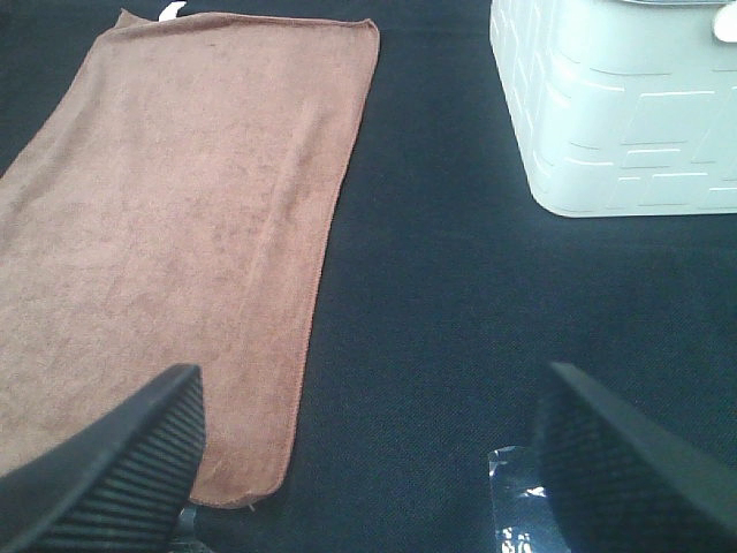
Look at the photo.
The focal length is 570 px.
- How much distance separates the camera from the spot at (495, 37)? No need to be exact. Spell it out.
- sixty-one centimetres
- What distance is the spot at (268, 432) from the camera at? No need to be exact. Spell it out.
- thirty-six centimetres
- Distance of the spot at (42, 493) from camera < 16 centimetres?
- yes
